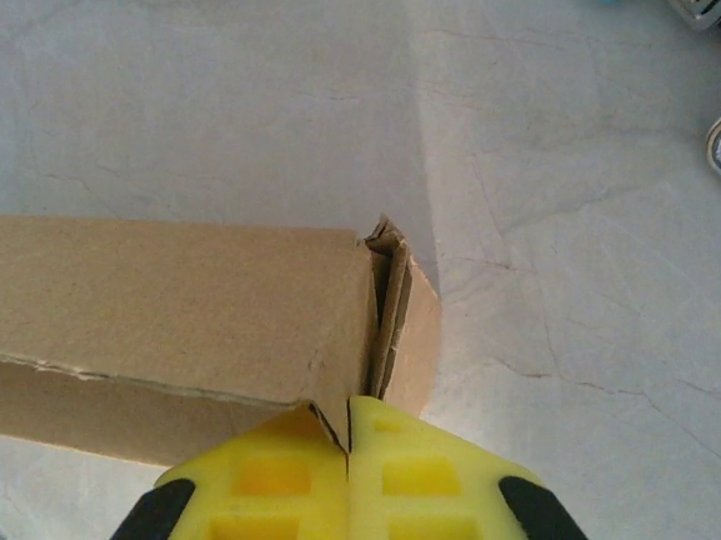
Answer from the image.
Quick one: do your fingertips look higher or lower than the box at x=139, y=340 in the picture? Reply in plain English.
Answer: In the picture, the fingertips appear lower than the box at x=139, y=340.
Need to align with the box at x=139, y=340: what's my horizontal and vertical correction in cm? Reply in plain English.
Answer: 4.1 centimeters to the left and 1.2 centimeters up in the gripper's own frame.
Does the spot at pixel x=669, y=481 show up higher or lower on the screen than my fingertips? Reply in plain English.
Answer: The spot at pixel x=669, y=481 is lower in the 2D image.
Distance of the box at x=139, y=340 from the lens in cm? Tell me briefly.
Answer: Its depth is about 9.6 centimeters.
